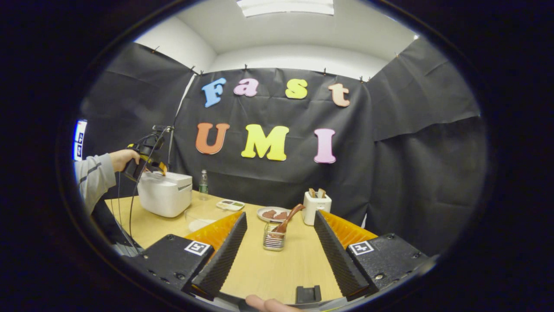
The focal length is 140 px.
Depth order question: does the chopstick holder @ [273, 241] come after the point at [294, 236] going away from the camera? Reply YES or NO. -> NO.
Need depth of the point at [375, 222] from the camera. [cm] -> ~71.2 cm.
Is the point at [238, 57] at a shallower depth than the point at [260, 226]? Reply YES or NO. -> NO.
